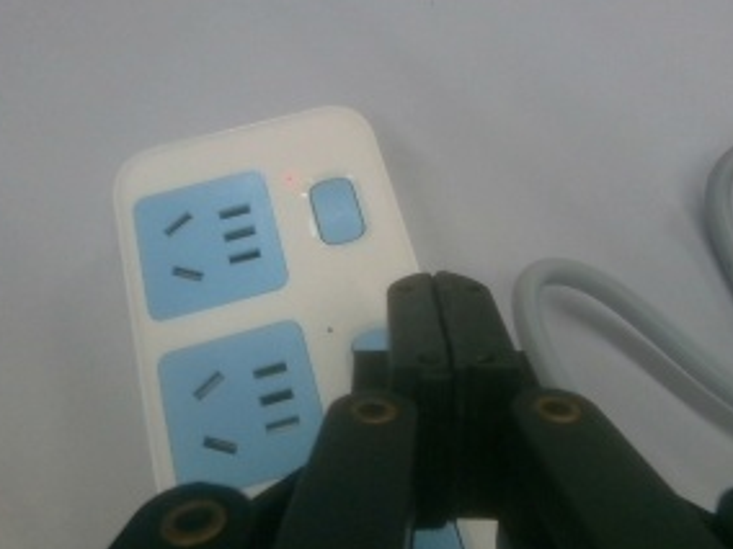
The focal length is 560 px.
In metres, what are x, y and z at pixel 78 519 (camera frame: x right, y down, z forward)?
(-0.075, 0.064, 0.148)

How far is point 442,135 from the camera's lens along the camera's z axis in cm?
18.3

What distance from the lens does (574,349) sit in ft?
0.522

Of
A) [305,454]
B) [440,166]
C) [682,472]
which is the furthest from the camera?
[440,166]

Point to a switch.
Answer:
[372, 346]

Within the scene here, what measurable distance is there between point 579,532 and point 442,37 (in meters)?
0.179

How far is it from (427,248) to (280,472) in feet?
0.260

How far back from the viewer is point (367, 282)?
0.449 feet

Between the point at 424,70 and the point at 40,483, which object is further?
the point at 424,70

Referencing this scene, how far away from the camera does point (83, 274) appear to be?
17.0cm

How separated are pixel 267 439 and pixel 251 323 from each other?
2.7cm

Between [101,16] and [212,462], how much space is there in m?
0.164

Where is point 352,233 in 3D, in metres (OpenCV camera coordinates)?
(-0.003, -0.010, 0.141)

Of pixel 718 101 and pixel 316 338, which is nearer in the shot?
pixel 316 338

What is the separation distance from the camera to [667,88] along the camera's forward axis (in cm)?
18.7

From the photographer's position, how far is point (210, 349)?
13.2cm

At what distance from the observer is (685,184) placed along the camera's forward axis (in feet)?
0.576

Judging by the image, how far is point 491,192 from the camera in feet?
0.577
